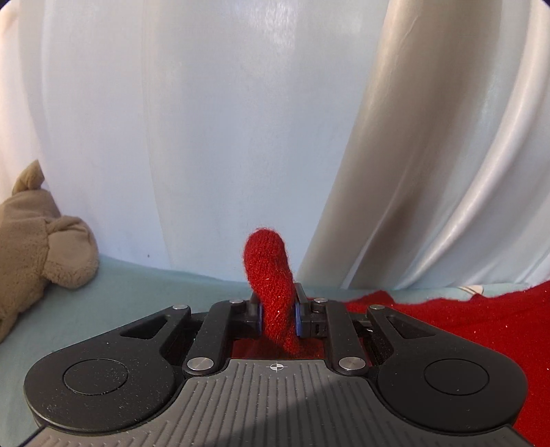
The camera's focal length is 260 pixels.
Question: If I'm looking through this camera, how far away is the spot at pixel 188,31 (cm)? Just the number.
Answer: 15.4

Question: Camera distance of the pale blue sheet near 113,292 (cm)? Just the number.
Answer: 25.1

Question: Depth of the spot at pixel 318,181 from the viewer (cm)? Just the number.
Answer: 23.3

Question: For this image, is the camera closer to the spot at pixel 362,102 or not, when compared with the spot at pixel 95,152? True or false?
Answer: True.

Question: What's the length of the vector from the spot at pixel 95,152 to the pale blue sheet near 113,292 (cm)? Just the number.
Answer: 16.1

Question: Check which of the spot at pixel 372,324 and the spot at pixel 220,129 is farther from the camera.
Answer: spot at pixel 220,129

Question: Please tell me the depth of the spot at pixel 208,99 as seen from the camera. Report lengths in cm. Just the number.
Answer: 19.3

